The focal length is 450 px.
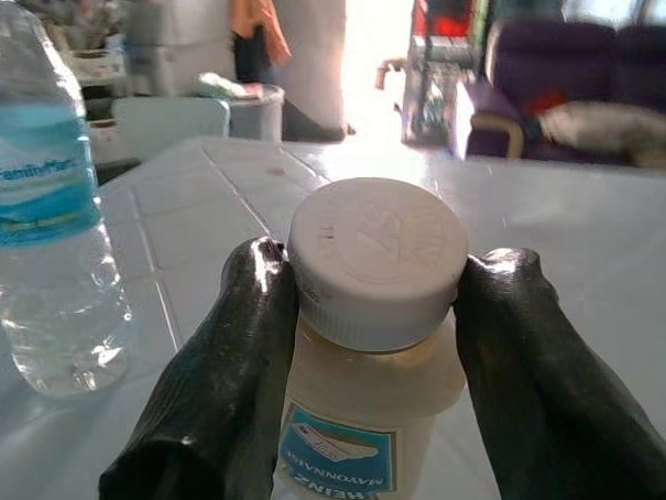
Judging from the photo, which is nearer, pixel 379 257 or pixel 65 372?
pixel 379 257

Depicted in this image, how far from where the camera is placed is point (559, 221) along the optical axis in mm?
452

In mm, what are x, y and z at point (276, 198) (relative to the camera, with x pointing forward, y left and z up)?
(486, 62, 56)

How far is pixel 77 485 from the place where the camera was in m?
0.203

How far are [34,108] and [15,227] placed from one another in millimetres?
50

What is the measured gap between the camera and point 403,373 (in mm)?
104

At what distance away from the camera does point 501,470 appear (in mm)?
76

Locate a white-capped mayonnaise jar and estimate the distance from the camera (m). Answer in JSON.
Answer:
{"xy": [372, 348], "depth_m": 0.091}

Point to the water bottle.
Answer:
(45, 204)

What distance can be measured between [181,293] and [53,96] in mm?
177

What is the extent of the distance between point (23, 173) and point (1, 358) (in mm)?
152

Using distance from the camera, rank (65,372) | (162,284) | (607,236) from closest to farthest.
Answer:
(65,372) → (162,284) → (607,236)

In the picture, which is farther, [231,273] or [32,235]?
[32,235]

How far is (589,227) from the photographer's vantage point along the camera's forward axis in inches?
17.48

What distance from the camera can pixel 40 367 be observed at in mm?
224

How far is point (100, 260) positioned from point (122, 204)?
0.275 metres

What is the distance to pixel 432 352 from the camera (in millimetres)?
104

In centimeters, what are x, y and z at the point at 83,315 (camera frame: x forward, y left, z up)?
(21.8, 12.3, -3.2)

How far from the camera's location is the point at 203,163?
1.918ft
